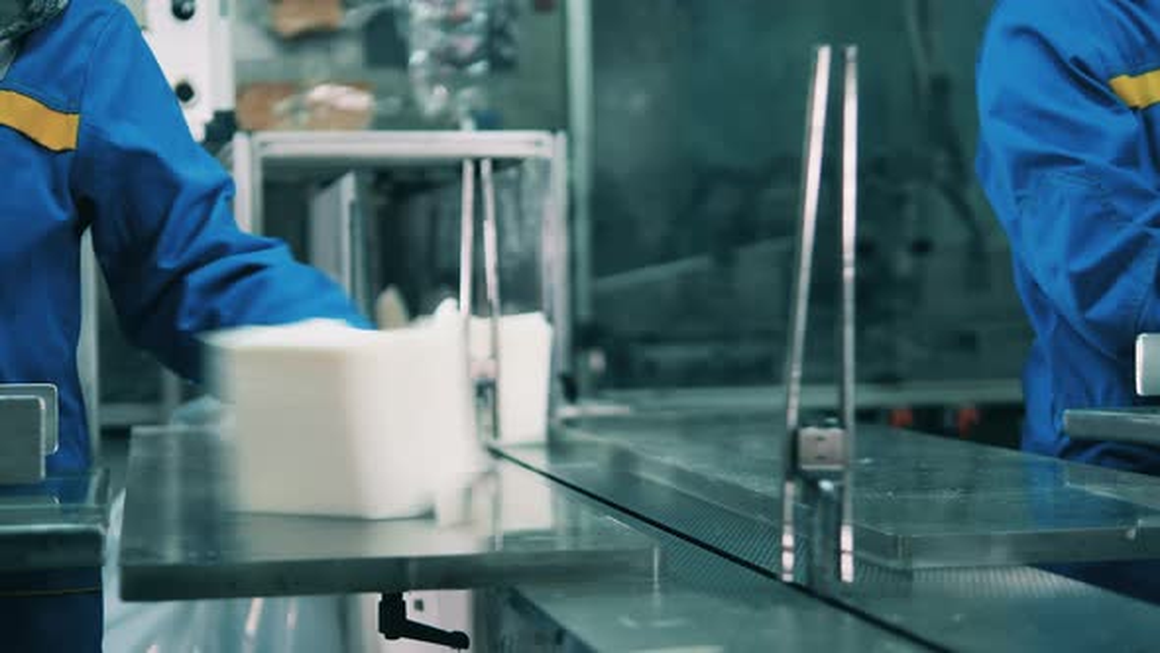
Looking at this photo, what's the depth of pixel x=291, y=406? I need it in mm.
~2268mm
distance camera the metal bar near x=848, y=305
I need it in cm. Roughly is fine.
~213cm
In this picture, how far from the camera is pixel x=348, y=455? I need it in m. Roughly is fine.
~2.28m
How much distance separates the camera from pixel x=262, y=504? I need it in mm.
~2343mm
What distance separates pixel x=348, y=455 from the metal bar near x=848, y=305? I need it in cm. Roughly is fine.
~51cm
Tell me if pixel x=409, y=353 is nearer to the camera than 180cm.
No
